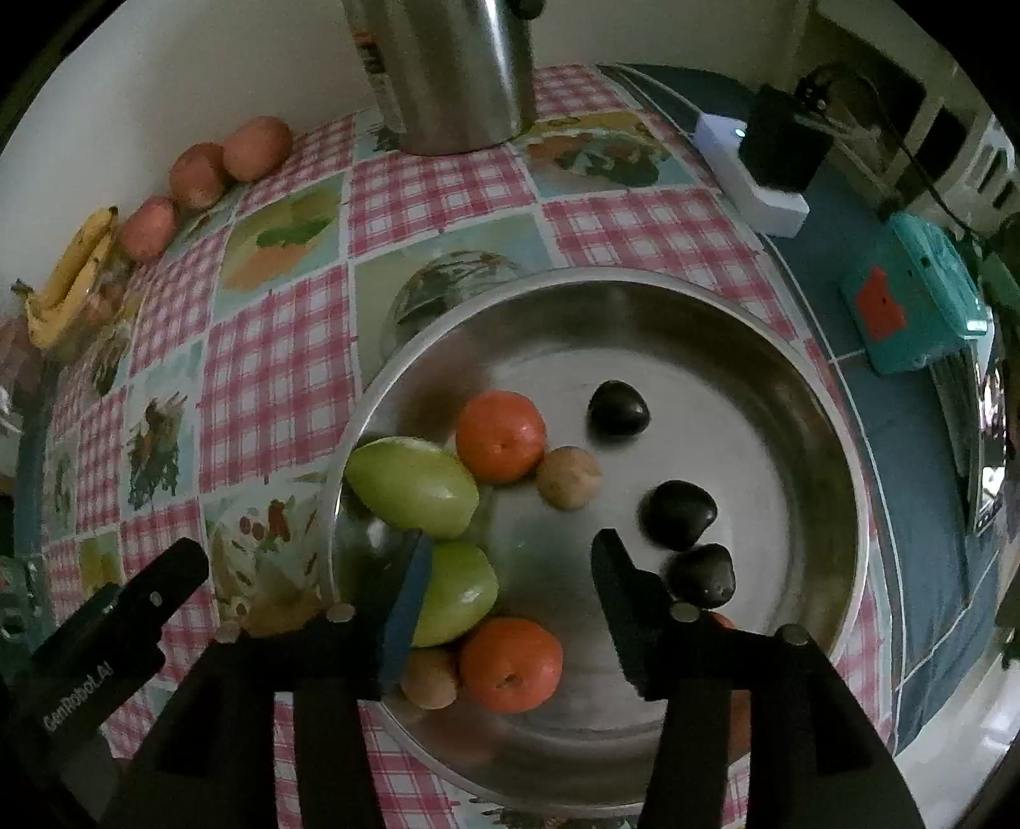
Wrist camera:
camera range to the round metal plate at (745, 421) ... 158 mm
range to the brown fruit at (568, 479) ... 145 mm
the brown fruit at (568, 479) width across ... 25 mm
